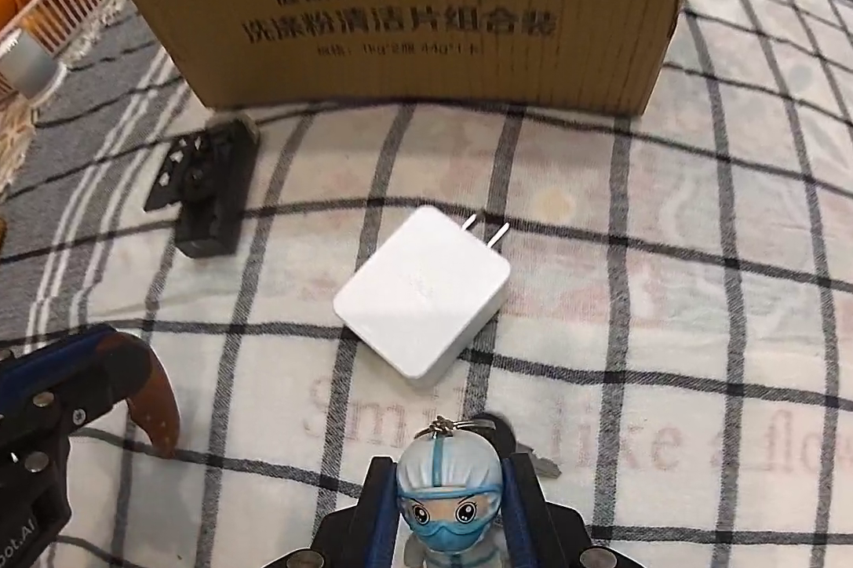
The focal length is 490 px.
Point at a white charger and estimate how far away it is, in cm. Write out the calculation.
Pixel: (421, 299)
Opposite edges: (374, 350), (475, 237)
Size in pixels = √((475 - 374)² + (350 - 237)²) = 152 px
Physical size ≈ 5.3 cm
Depth = focal length × physical size / size in pixels = 490 × 5.3 / 152 = 17.1 cm
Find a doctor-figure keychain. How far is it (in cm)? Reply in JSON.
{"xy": [450, 469], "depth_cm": 10.9}
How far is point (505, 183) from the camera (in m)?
0.198
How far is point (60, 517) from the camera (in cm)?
7.7
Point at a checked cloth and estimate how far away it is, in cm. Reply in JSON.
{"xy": [774, 331], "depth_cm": 17.1}
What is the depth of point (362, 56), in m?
0.183
